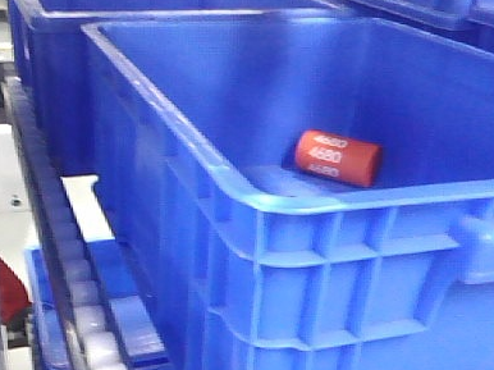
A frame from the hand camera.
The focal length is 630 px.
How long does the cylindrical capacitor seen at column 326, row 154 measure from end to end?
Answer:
3.7 inches.
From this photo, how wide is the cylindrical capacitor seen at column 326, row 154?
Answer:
1.7 inches.
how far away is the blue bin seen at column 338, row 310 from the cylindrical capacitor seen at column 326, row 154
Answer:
16.5 inches.
